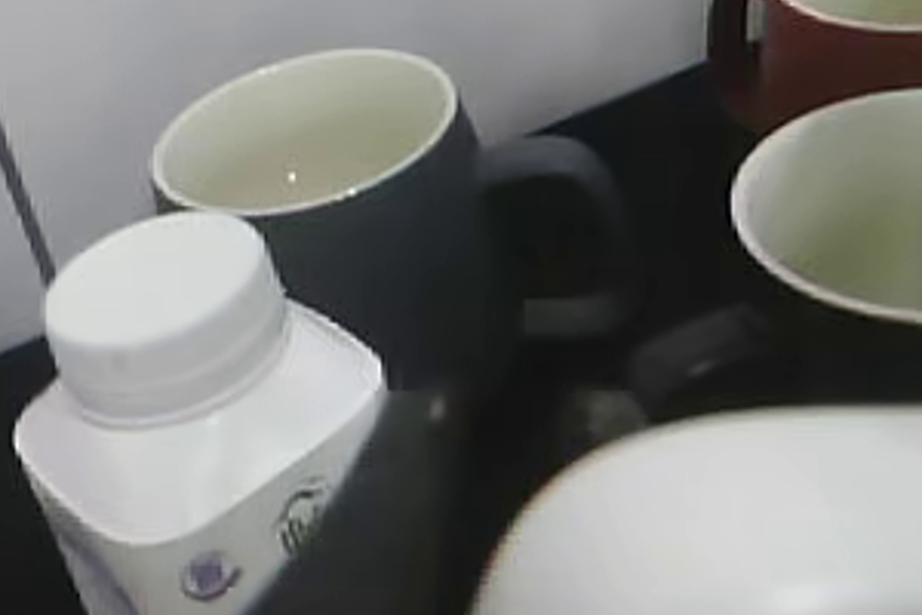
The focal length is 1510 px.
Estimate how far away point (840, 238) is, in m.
0.324
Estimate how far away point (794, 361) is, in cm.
28.7
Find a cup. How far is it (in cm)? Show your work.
Position in the image: (345, 158)
Edges: (241, 77), (583, 338)
Size in the image = sqrt((583 - 241)^2 + (338 - 77)^2) = 430 px
Real size: about 11.3 cm
Depth = focal length * real size / size in the image = 1510 * 11.3 / 430 = 39.7 cm
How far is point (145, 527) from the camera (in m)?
0.231
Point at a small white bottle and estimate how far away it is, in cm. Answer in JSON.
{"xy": [189, 444], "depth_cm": 23.6}
